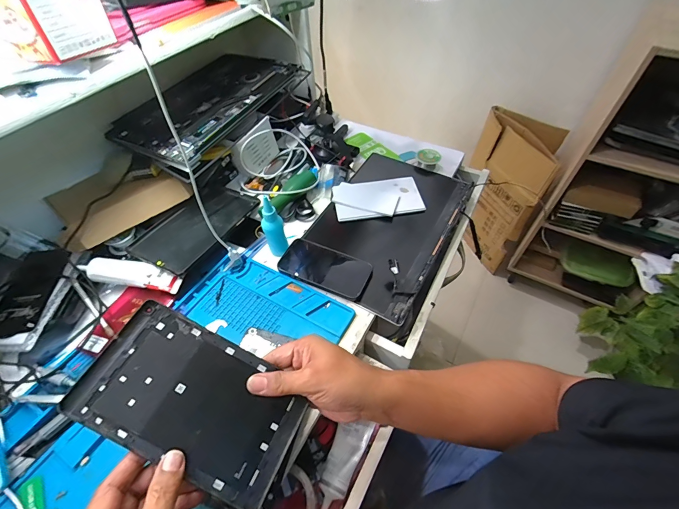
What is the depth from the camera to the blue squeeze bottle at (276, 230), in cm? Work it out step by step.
Edges: (265, 195), (280, 257)
Physical size across the line of sight ≈ 10.5 cm
Size in the image = √((280 − 265)² + (257 − 195)²) = 64 px
Focal length ≈ 330 px
Distance from the camera = focal length × physical size ÷ size in the image = 330 × 10.5 ÷ 64 = 54.1 cm
